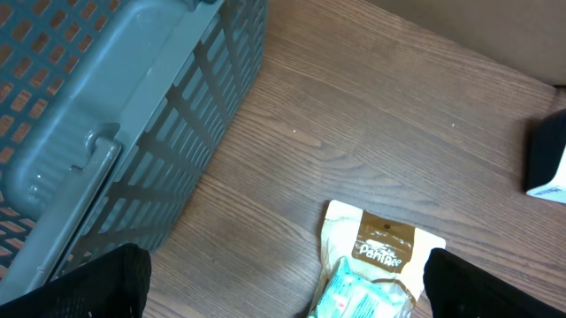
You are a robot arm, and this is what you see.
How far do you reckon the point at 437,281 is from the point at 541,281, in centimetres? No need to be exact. 44 cm
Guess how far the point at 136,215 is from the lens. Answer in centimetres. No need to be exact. 23 cm
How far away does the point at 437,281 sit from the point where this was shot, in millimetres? 88 mm
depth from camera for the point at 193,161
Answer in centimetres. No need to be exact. 31 cm
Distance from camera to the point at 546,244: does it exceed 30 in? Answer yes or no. No
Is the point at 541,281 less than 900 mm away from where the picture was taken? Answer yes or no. Yes
